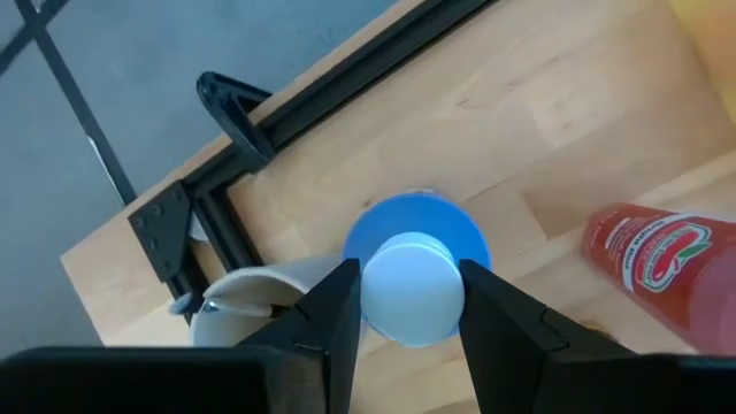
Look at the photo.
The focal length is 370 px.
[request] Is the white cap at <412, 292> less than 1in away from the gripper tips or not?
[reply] yep
